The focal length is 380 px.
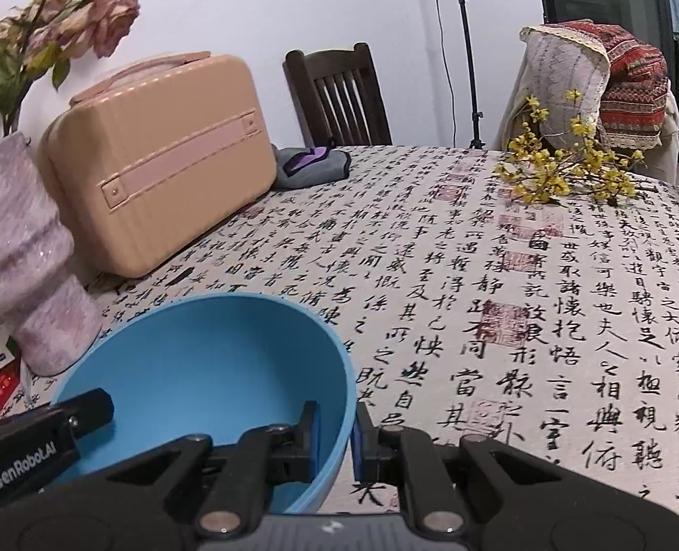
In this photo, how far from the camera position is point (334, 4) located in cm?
93.9

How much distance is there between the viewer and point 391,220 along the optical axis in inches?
17.66

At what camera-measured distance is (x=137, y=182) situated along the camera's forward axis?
39.0cm

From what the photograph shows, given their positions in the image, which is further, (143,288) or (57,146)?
(143,288)

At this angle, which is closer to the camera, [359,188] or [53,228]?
[53,228]

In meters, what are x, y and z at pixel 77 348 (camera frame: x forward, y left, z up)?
(0.327, 0.278, -0.069)

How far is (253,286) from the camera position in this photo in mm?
375

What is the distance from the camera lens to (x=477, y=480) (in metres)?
0.069

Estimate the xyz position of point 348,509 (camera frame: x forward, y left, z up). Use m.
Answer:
(0.177, -0.005, -0.125)

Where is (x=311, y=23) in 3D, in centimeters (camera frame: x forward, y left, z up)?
(86.8, 7.2, 69.5)

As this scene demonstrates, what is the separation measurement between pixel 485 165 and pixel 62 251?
1.961 ft

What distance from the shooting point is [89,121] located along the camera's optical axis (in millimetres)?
322

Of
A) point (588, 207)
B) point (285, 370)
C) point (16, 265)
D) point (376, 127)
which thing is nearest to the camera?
point (285, 370)

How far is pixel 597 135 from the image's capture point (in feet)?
2.358

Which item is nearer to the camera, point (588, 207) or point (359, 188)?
point (588, 207)

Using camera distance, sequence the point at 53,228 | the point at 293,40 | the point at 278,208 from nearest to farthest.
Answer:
the point at 53,228 → the point at 278,208 → the point at 293,40

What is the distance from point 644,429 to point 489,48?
173.5 centimetres

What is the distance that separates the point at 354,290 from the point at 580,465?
235 millimetres

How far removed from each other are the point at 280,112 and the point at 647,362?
0.849 m

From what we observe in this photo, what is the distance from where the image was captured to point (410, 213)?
0.456 meters

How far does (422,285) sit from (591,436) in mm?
193

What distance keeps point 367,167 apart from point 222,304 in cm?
50.0

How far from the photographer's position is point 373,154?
700mm
